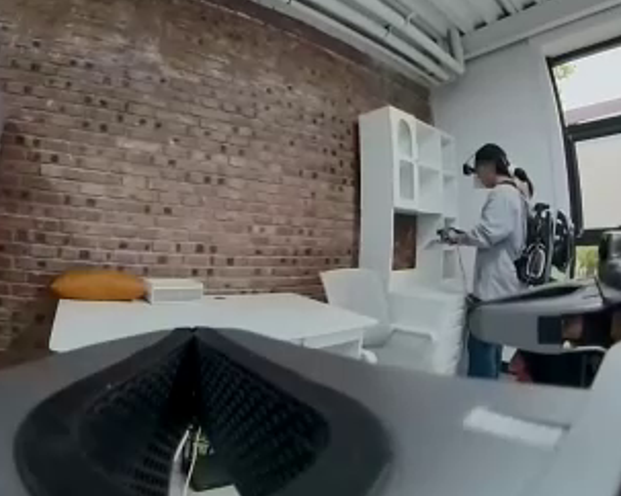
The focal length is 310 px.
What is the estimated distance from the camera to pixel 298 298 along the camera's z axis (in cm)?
177.2

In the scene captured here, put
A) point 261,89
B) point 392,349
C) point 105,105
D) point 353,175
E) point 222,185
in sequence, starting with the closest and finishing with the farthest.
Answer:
1. point 105,105
2. point 222,185
3. point 261,89
4. point 392,349
5. point 353,175

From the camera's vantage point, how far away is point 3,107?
698 millimetres

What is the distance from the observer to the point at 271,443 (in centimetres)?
8.3

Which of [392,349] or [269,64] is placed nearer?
[269,64]

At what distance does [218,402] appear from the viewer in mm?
100

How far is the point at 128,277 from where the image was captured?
1.111 m

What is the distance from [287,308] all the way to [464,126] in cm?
274.0

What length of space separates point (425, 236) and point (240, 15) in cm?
222.0

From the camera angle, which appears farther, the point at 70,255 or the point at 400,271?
the point at 400,271

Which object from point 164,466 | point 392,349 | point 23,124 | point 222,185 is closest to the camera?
point 164,466

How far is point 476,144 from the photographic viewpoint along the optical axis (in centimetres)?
301.4

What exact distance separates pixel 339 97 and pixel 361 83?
14.75 inches

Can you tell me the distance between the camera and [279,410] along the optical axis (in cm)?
8.0

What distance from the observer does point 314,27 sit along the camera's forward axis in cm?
202.4

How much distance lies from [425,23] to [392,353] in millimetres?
2841

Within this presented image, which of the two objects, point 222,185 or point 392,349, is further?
point 392,349

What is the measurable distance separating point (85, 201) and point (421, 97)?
328.3cm

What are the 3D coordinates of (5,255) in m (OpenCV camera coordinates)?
(-1.191, 0.096, 0.861)

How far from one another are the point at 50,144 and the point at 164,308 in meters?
0.870

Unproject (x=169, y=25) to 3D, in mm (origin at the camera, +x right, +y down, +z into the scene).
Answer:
(-681, -1184, 1252)

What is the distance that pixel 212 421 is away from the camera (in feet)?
0.340

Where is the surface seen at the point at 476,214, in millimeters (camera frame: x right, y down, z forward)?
(1500, -252, 2856)
